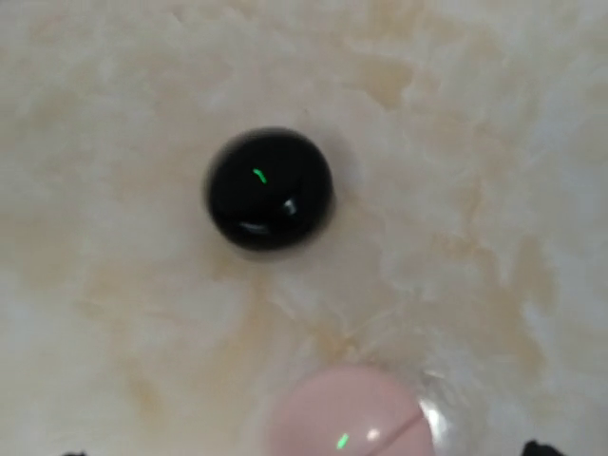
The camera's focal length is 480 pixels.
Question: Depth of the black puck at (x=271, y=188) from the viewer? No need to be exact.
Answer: approximately 17 cm

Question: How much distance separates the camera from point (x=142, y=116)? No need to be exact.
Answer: approximately 24 cm

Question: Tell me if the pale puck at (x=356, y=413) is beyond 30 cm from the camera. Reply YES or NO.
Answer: NO

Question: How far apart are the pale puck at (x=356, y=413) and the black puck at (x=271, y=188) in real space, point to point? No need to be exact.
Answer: approximately 8 cm

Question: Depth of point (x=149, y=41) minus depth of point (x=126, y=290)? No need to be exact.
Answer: approximately 8 cm

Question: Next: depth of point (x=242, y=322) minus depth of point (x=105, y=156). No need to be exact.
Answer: approximately -6 cm

